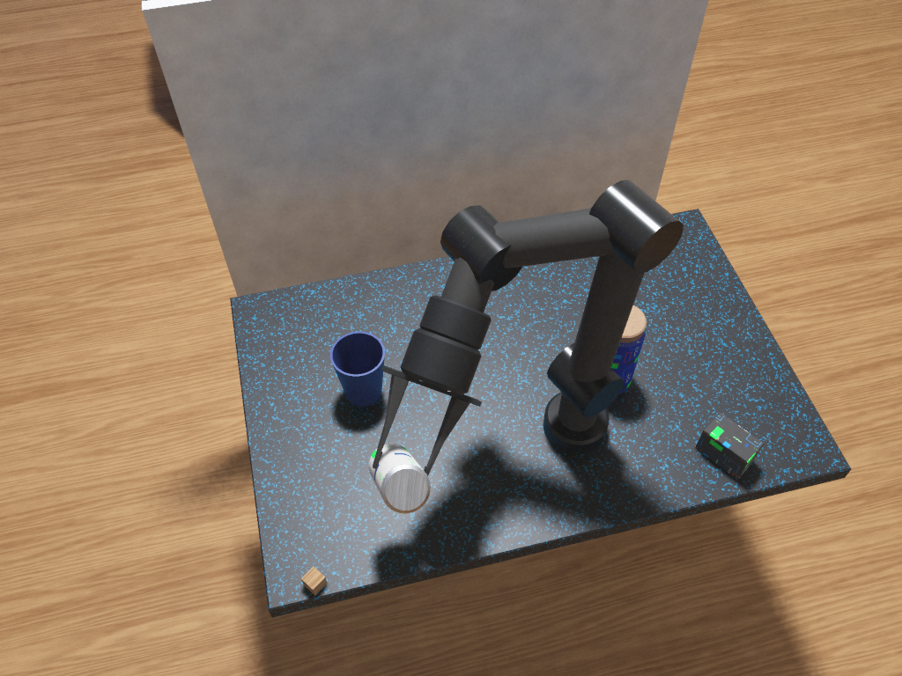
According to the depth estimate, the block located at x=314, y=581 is 1.1m from the camera.
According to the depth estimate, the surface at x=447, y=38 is 1.3m from the camera.
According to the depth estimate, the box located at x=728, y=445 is 1.1m from the camera.
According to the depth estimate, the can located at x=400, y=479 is 0.9m from the camera.
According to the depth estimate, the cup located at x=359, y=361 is 1.2m from the camera.
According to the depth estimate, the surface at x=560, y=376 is 1.1m from the camera.
